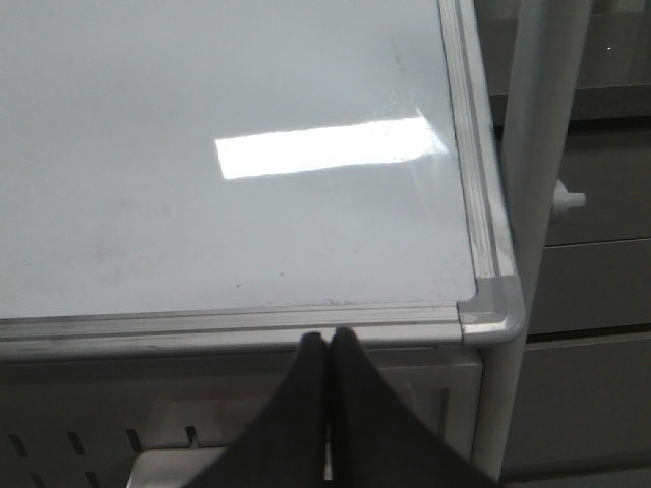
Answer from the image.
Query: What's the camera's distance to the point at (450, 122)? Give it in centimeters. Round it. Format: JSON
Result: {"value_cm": 27}
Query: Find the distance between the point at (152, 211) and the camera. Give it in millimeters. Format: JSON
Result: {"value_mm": 262}
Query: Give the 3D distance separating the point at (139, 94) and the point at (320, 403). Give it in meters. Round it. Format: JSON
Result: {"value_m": 0.25}
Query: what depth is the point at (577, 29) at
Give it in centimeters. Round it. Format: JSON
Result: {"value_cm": 20}
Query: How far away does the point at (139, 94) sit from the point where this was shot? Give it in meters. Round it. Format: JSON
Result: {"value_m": 0.28}
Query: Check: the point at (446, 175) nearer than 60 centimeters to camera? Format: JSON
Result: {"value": true}
